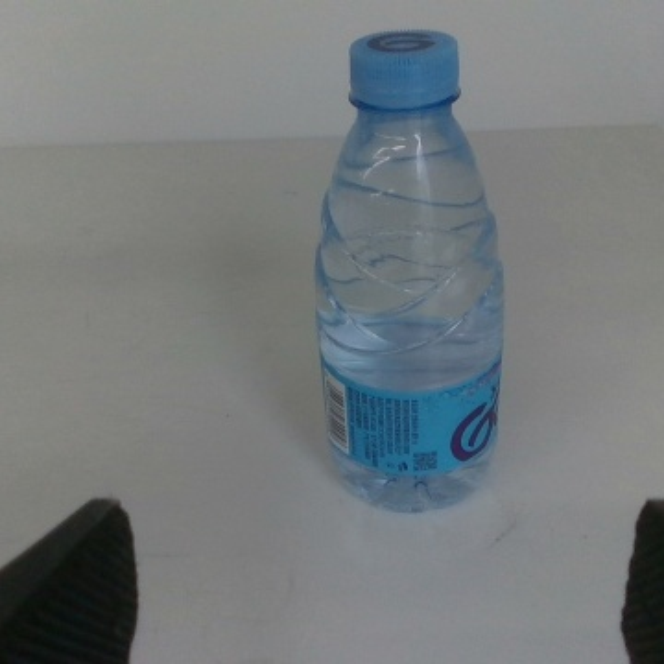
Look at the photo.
**Question:** Tell me how far into the scene the blue cap sits, measured from the camera.
A) 22.5 centimeters
B) 5.3 centimeters
C) 46.1 centimeters
D) 11.0 centimeters
**Answer:** A) 22.5 centimeters

**Question:** Looking down the gripper's axis, how far ahead of the tips is the bottle?
A) 14.2 centimeters
B) 28.4 centimeters
**Answer:** A) 14.2 centimeters

**Question:** Up or down, in the image from the gripper's camera, to point the fingers at the blue cap?
A) up
B) down
**Answer:** A) up

